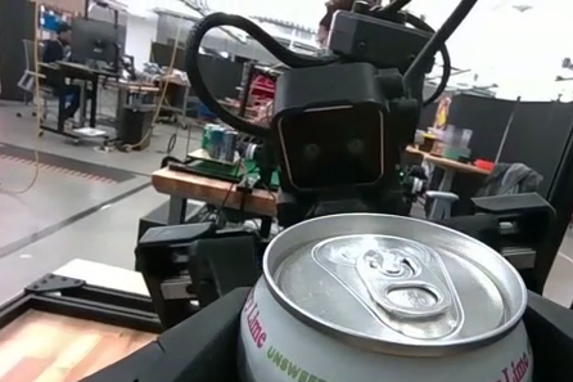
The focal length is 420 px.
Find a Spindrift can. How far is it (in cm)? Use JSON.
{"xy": [386, 351], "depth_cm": 7.2}
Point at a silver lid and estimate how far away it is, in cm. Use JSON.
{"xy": [386, 281], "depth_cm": 8.9}
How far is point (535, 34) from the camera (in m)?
4.38
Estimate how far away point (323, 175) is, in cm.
19.0
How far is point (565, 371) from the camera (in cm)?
7.7
